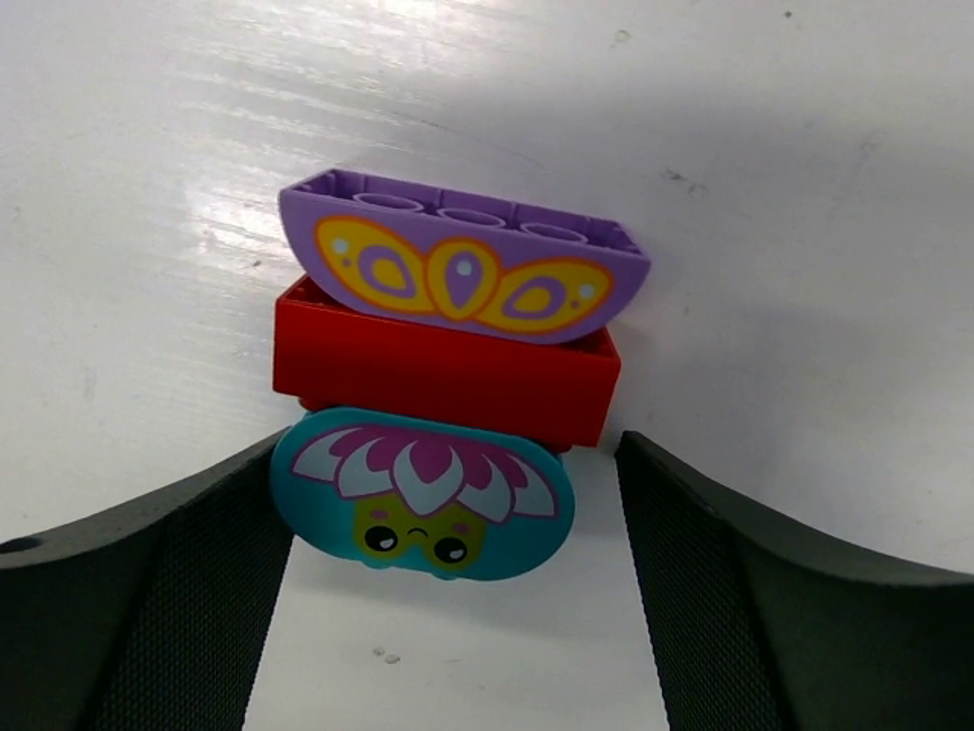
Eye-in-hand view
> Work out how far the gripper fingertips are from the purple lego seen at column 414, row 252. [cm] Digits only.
6.3
